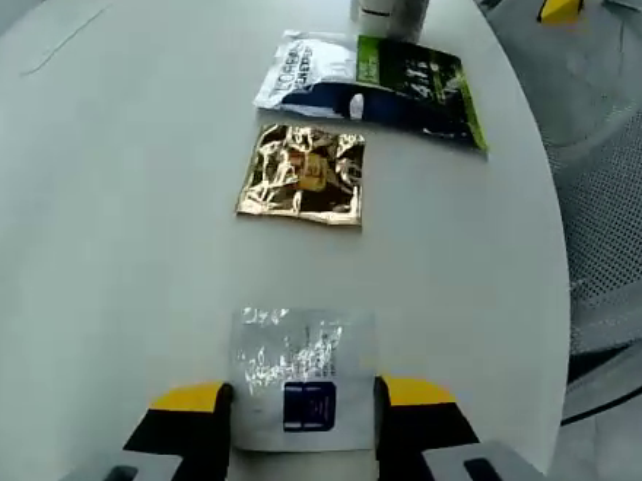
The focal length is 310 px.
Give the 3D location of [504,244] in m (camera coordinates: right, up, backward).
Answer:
(0.109, -0.002, -0.160)

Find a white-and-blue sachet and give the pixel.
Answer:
(308,79)

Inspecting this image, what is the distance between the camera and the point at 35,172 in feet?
0.520

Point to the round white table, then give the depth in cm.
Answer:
(82, 181), 15.7 cm

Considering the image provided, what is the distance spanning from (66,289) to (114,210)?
5.5 centimetres

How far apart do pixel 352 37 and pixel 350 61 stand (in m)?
0.045

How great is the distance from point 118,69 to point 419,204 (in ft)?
0.925

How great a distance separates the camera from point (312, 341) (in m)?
0.125

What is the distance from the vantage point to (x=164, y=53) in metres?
0.218

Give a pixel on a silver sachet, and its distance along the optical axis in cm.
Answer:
(298, 378), 11.7 cm

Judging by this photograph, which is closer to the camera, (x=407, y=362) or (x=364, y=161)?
(x=407, y=362)

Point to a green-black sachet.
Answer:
(420, 89)

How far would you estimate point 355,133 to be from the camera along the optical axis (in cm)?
18.3

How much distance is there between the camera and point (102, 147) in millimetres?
169

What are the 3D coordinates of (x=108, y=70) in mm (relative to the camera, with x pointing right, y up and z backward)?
(-198, 164, -210)

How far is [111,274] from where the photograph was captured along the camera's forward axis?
0.135 meters

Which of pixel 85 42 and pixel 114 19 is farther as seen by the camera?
pixel 114 19

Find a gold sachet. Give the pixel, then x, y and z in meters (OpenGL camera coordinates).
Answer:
[302, 177], at (-0.010, 0.034, -0.166)

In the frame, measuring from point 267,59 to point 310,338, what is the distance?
0.209m

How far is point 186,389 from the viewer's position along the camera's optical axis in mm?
90

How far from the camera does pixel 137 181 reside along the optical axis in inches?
6.28

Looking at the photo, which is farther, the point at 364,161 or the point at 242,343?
the point at 364,161
